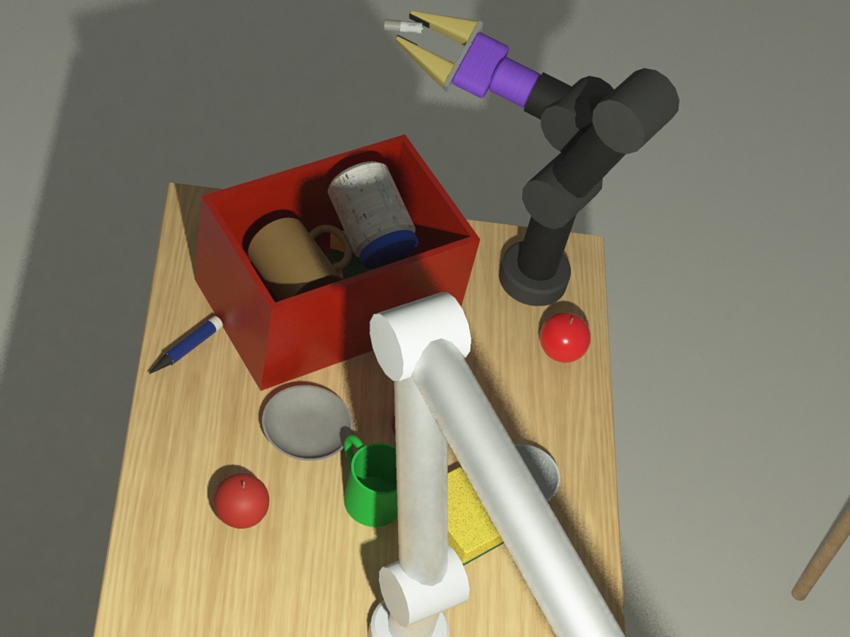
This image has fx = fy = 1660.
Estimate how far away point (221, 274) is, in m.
2.13
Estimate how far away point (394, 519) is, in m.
2.06
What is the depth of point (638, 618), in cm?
296.6
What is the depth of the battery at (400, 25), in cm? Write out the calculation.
Physical span ≈ 5.0 cm
Edges: (384, 24), (422, 28)
Span in pixels = √((422 - 384)² + (28 - 24)²) = 38 px
Distance from the camera = focal length · physical span / span in pixels = 1660 · 5.0 / 38 = 218.4 cm
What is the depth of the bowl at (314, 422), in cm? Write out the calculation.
Physical span ≈ 11.4 cm
Edges: (262, 422), (352, 422)
Span in pixels = 352 - 262 = 90 px
Distance from the camera = focal length · physical span / span in pixels = 1660 · 11.4 / 90 = 210.3 cm
